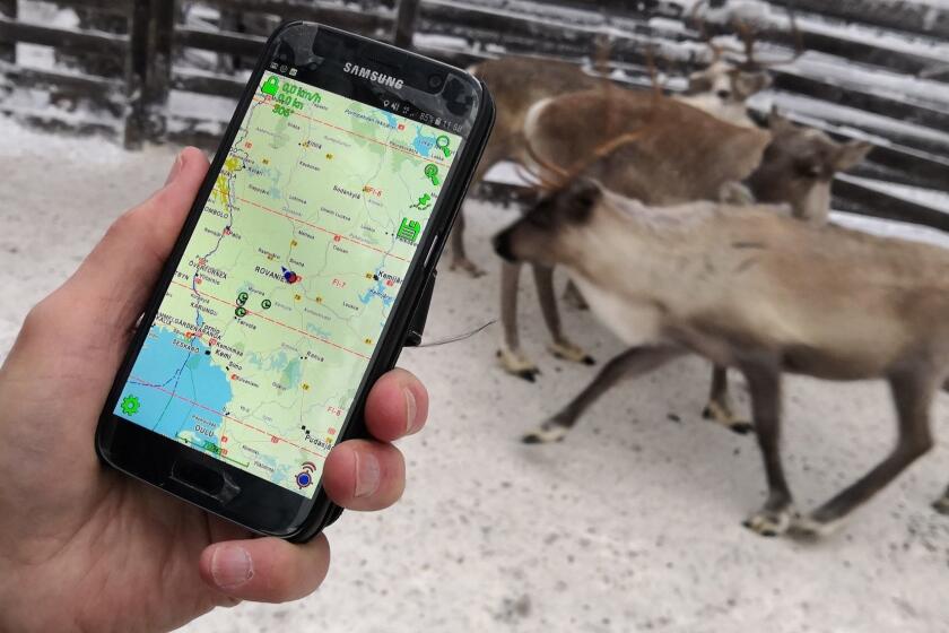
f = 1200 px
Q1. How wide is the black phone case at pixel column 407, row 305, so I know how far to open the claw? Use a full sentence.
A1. For the black phone case at pixel column 407, row 305, the width is 7 centimeters.

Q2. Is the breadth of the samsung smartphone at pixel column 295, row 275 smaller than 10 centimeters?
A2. yes

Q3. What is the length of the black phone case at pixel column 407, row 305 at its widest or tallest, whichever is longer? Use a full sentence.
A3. The span of the black phone case at pixel column 407, row 305 along its longest direction is 14 centimeters.

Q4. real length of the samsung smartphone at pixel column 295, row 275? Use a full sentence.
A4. Based on the photo, the length of the samsung smartphone at pixel column 295, row 275 is estimated at 14 centimeters.

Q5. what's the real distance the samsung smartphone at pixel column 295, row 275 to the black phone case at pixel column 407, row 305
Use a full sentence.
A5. A straight line from the samsung smartphone at pixel column 295, row 275 to the black phone case at pixel column 407, row 305 would be 3 centimeters long.

